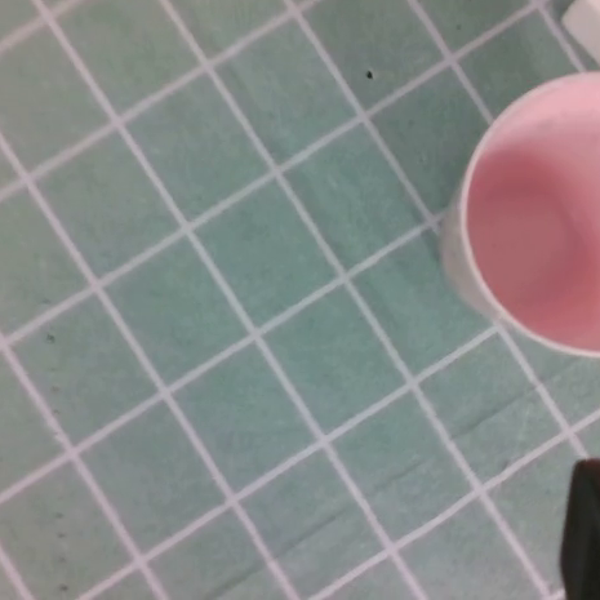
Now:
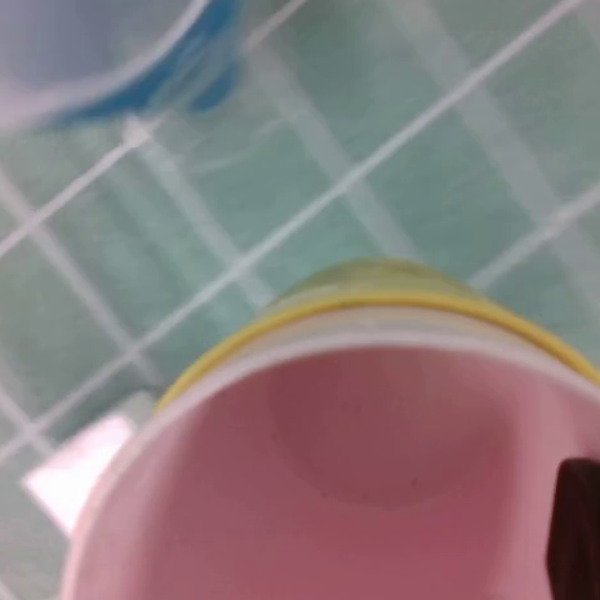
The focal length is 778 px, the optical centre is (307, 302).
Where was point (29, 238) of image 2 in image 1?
out of view
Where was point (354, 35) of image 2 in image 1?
out of view
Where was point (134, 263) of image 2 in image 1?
out of view
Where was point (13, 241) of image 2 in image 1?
out of view
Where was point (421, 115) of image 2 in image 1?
out of view
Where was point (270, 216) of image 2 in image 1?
out of view
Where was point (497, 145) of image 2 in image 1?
out of view
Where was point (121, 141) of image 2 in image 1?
out of view
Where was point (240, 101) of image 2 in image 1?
out of view
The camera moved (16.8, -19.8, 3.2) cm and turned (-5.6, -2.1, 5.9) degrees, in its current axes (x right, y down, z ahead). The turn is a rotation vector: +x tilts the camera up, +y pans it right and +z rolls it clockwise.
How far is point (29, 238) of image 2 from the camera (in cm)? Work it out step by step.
Same point in image 1: out of view, so can't triangulate
Estimated depth ≈ 25.7 cm
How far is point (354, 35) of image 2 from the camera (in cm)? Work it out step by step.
Same point in image 1: out of view, so can't triangulate
Estimated depth ≈ 25.0 cm
